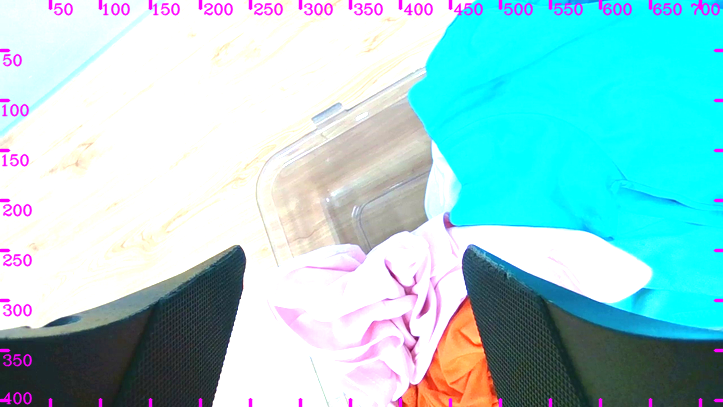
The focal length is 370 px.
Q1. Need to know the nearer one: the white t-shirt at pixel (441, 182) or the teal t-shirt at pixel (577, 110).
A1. the teal t-shirt

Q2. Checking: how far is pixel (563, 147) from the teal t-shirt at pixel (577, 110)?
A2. roughly 3.0 cm

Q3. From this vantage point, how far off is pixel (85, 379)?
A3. roughly 6.1 cm

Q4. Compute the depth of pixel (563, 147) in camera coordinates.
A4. roughly 26.3 cm

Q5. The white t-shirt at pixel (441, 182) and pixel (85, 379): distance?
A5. roughly 31.6 cm

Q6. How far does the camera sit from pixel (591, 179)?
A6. roughly 25.6 cm

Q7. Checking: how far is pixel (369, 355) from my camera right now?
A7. roughly 28.5 cm

